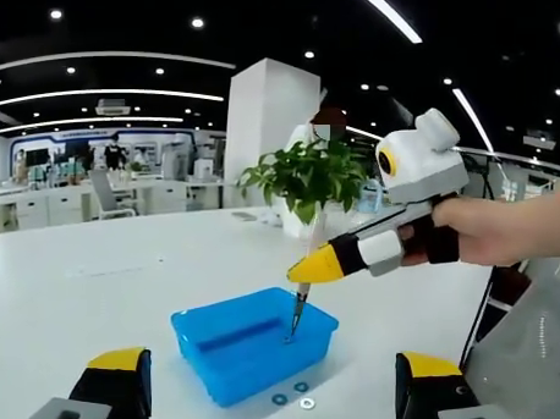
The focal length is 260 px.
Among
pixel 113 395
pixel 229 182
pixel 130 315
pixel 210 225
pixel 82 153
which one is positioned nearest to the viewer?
pixel 113 395

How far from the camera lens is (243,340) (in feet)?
1.01

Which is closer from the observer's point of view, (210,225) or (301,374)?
(301,374)

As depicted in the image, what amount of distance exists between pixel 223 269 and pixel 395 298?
1.205 feet

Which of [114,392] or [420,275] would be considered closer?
[114,392]

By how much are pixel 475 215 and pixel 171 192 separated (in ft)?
8.98

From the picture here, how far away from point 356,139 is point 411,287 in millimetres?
4669

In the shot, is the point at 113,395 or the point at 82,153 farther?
the point at 82,153

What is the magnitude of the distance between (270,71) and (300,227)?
2768 mm

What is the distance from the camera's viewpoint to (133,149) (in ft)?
15.19

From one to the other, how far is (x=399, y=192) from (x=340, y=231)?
75.2cm

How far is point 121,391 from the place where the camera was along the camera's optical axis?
0.188ft

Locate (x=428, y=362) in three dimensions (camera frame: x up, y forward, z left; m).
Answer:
(-0.062, 0.080, -0.063)

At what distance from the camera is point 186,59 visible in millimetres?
3054

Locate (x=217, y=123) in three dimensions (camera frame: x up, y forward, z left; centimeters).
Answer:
(184.4, 518.8, 132.9)

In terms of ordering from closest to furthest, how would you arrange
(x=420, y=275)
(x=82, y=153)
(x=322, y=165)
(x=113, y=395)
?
(x=113, y=395) < (x=420, y=275) < (x=322, y=165) < (x=82, y=153)

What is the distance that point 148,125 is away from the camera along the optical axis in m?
4.81

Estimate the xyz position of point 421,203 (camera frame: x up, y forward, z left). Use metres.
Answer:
(0.007, 0.188, -0.115)

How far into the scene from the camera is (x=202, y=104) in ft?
16.20

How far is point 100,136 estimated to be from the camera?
166.25 inches

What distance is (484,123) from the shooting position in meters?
3.47

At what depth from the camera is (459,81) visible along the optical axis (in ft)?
8.82

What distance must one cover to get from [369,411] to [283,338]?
0.512 ft
